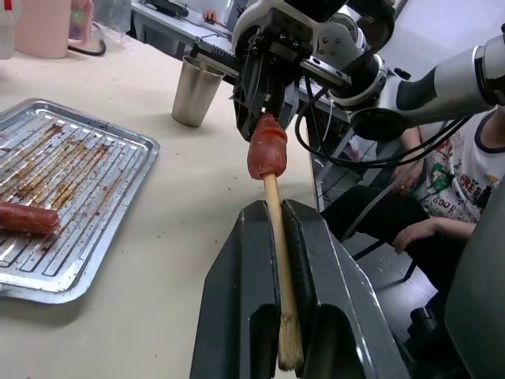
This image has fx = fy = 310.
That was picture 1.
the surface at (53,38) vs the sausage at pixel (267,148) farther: surface at (53,38)
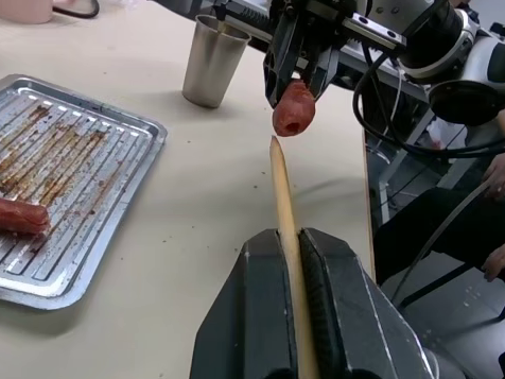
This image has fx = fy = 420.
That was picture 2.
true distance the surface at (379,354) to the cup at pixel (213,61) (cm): 42
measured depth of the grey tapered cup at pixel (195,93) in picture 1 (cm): 41
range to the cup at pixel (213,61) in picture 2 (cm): 44
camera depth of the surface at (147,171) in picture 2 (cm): 32
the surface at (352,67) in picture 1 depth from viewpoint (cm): 30
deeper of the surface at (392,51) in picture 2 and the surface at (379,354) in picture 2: surface at (392,51) in picture 2
